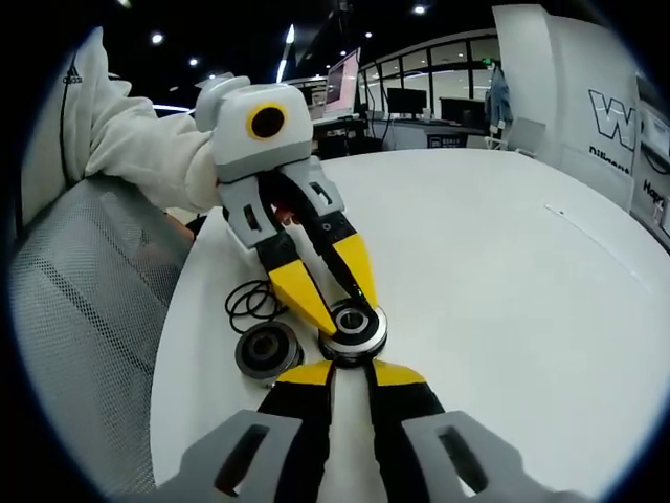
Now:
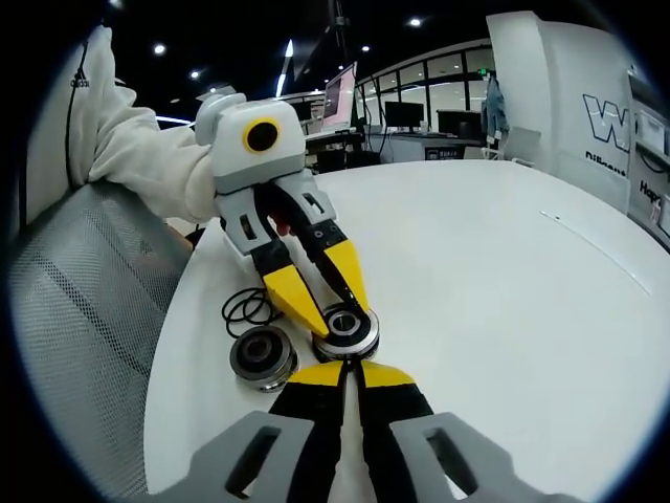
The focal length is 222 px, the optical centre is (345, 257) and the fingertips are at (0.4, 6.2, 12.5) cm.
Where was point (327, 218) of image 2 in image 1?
[335, 210]
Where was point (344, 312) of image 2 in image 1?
[352, 309]
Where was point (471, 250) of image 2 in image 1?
[478, 245]
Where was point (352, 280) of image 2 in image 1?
[361, 276]
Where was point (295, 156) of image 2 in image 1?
[302, 143]
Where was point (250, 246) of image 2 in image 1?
[255, 240]
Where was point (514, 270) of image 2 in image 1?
[520, 267]
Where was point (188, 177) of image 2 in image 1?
[189, 165]
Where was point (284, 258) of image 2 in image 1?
[290, 252]
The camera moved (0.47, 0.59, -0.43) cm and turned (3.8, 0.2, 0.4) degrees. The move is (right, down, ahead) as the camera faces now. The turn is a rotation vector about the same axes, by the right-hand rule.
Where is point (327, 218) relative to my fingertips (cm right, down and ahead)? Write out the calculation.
Match in image 1: (335, 210)
Lens distortion: small
Corrected for the turn = (335, 210) rotated by (-3.8, -0.2, -0.4) degrees = (334, 225)
Disparity in x = 334 - 327 = 7 px, too small to triangulate
Depth by eye ≈ 15.5 cm
Right of the camera = (x - centre x) × depth / focal length = (327 - 345) × 15.5 / 222 = -1.3 cm
Down from the camera = (y - centre y) × depth / focal length = (218 - 257) × 15.5 / 222 = -2.7 cm
From the fingertips = (right, down, depth) - fingertips = (-1.3, -2.7, 15.5) - (0.4, 6.2, 12.5) = (-1.7, -8.9, 3.0) cm
Would the fingertips close on that exact spot? no
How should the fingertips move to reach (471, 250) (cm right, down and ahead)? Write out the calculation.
Match in image 1: (478, 245)
Lens distortion: too large to triangulate
Depth by eye ≈ 21.0 cm
Right of the camera ≈ 13.4 cm
Down from the camera ≈ -0.7 cm
From the fingertips = (right, down, depth) - fingertips = (13.4, -0.7, 21.0) - (0.4, 6.2, 12.5) = (13.0, -6.9, 8.5) cm
Would the fingertips close on that exact spot? no
